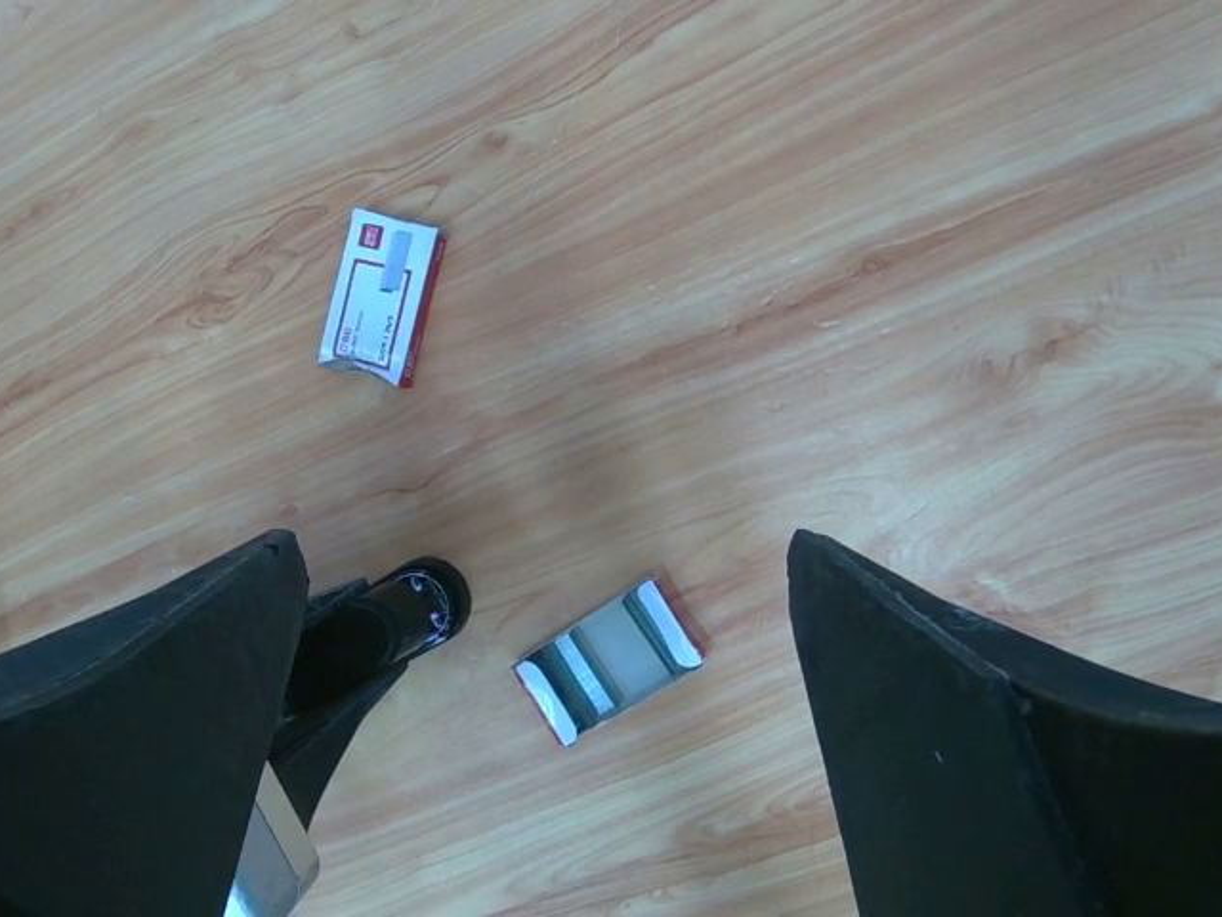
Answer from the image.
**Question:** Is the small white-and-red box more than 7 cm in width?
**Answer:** No.

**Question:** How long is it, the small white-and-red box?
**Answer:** I make the small white-and-red box about 6.5 cm.

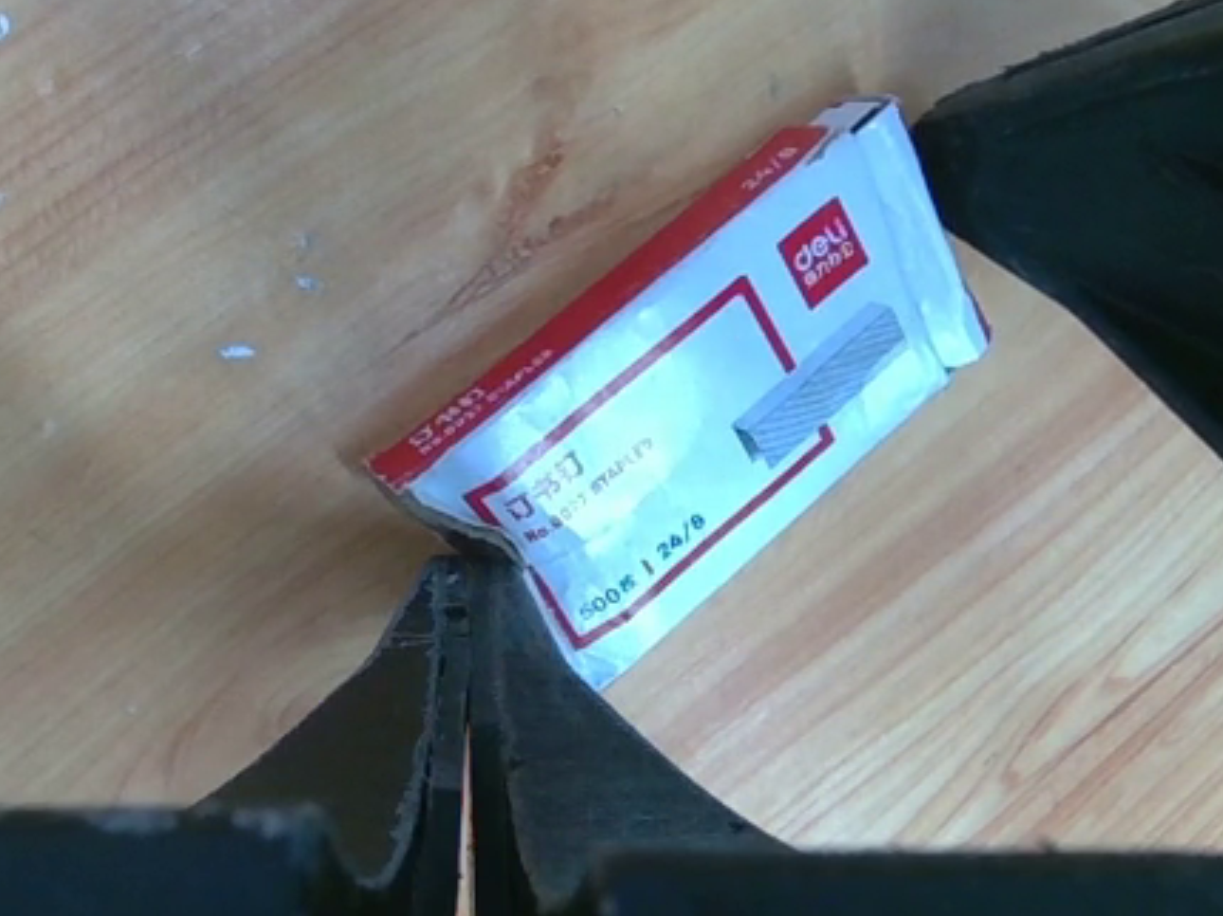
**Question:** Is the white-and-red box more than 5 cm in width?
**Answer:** No.

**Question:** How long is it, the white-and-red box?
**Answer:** I make the white-and-red box about 6.6 cm.

